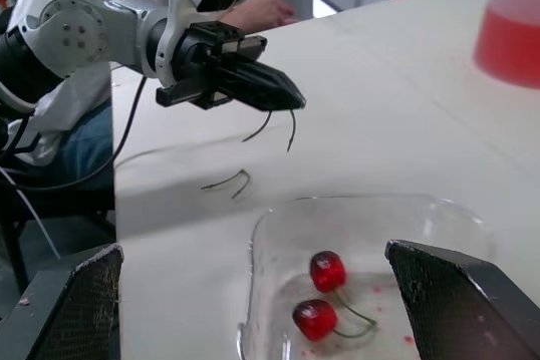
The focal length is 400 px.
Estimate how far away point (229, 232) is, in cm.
37.8
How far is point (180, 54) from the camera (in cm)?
30.1
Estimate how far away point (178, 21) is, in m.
0.29
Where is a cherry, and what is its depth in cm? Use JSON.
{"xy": [315, 317], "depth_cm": 27.7}
